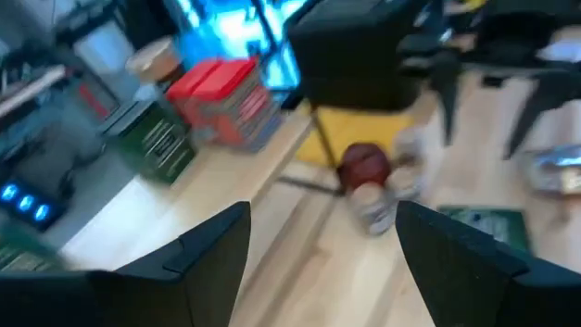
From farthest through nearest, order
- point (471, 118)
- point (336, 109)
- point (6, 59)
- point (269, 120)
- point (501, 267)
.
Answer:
point (6, 59) > point (336, 109) > point (471, 118) > point (269, 120) > point (501, 267)

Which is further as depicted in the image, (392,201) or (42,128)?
(42,128)

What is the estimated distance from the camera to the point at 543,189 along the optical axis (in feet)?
1.073

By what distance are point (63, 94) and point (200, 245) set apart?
332.8 centimetres

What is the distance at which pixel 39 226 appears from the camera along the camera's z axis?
2.159 m

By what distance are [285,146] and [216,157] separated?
0.088 metres

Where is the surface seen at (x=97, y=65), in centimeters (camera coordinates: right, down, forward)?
(-188.2, -95.9, 291.0)

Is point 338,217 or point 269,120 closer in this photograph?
point 269,120

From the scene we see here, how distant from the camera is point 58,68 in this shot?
2.636 meters

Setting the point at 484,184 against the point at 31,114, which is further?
the point at 31,114

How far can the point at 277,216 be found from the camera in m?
0.445

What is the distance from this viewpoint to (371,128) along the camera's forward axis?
0.500 meters

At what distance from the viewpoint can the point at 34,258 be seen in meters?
0.277

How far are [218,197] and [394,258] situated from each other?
0.209 m

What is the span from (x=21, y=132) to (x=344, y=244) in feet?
10.254

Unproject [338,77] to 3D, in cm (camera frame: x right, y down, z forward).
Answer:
(8.5, -15.1, 52.7)

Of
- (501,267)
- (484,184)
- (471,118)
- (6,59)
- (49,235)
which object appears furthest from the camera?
(6,59)

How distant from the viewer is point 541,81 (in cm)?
25.3

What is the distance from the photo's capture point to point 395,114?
515mm

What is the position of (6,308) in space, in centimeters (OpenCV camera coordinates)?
(-3.5, 1.8, 3.6)

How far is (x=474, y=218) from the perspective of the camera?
308 millimetres

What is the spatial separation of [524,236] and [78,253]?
44.7cm

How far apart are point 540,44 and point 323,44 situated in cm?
30.6
